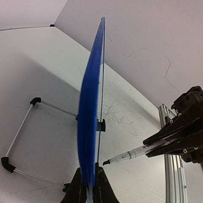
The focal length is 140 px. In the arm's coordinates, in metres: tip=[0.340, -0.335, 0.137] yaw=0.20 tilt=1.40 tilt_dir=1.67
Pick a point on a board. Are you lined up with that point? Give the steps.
Board: pixel (90, 106)
Spot straight below the gripper: (41, 200)
Error right in the picture ≈ -0.034 m, after correcting for the viewing angle (in raw pixels, the point is right of the landing spot)
Error up in the picture ≈ -0.003 m
Picture right, in the arm's axes = (cos(yaw), sin(yaw)) = (cos(0.20), sin(0.20)) = (0.980, 0.199)
Picture up, in the arm's axes = (-sin(yaw), cos(yaw)) = (-0.199, 0.980)
Move = error right * picture right + error up * picture up = -0.034 * (0.980, 0.199) + (-0.003) * (-0.199, 0.980) = (-0.033, -0.010) m
Target = tip + move = (0.340, -0.335) + (-0.033, -0.010) = (0.307, -0.345) m
Length of the move = sqrt((-0.033)^2 + (-0.010)^2) = 0.034 m
Lined up (within 0.02 m)? 0.034 >= 0.02, so no
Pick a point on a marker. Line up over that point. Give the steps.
Marker: pixel (128, 156)
Spot straight below the gripper: (41, 200)
Error right in the picture ≈ 0.047 m
Error up in the picture ≈ 0.029 m
Picture right, in the arm's axes = (cos(yaw), sin(yaw)) = (cos(0.20), sin(0.20)) = (0.980, 0.199)
Picture up, in the arm's axes = (-sin(yaw), cos(yaw)) = (-0.199, 0.980)
Move = error right * picture right + error up * picture up = 0.047 * (0.980, 0.199) + 0.029 * (-0.199, 0.980) = (0.040, 0.038) m
Target = tip + move = (0.340, -0.335) + (0.040, 0.038) = (0.380, -0.297) m
Length of the move = sqrt(0.040^2 + 0.038^2) = 0.055 m
Already lined up (within 0.02 m)? 0.055 >= 0.02, so no
